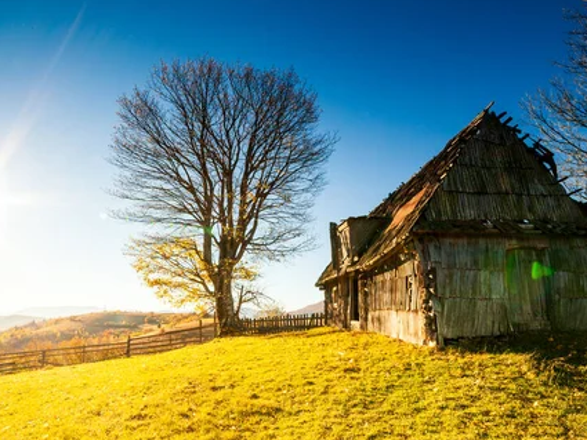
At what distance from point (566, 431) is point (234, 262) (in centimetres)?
1650

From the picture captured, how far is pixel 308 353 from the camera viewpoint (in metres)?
11.7

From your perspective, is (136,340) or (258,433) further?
(136,340)

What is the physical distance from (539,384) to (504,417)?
1.95 meters

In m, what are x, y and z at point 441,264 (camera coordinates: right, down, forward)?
(4.44, 1.36, 11.00)

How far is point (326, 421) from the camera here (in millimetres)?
6146

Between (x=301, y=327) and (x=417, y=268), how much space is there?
12332 mm

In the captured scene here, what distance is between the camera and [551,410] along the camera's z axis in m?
5.91

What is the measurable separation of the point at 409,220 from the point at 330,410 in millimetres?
7090

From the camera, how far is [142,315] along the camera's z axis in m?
72.6

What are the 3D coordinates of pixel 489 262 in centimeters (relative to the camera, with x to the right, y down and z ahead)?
(607, 136, 1134)

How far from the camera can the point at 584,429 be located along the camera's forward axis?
521cm

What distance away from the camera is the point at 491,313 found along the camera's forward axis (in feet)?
35.8

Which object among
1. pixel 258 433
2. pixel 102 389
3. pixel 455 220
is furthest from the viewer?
pixel 455 220

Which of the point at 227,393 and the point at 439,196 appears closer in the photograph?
the point at 227,393

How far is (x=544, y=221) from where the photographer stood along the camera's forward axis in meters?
12.1

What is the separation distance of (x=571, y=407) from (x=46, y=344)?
198 ft

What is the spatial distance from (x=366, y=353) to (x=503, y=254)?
210 inches

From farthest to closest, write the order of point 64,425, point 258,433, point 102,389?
1. point 102,389
2. point 64,425
3. point 258,433

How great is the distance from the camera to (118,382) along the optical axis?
10.4 meters

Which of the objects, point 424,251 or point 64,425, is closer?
point 64,425

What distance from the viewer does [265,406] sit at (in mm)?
7139

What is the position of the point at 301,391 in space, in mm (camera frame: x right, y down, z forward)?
(174, 3813, 7858)
